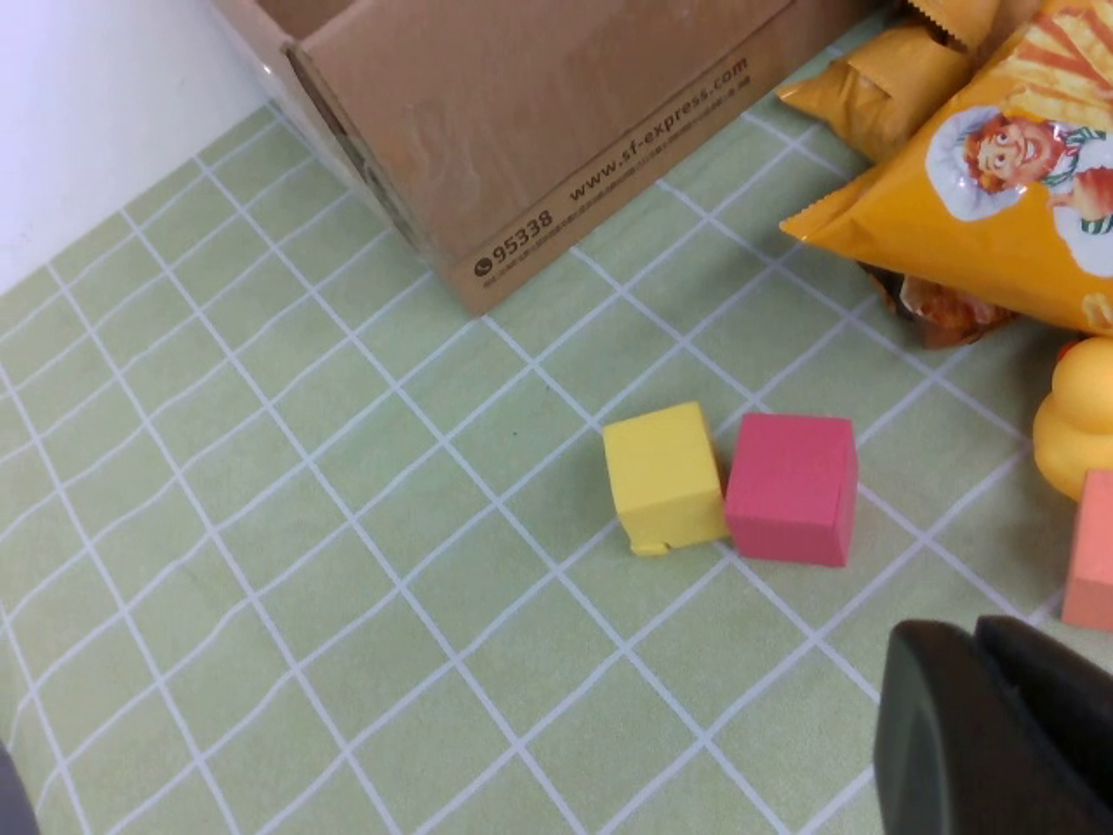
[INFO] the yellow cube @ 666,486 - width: 3.6 cm
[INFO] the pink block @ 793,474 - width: 3.9 cm
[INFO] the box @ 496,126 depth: 38.2 cm
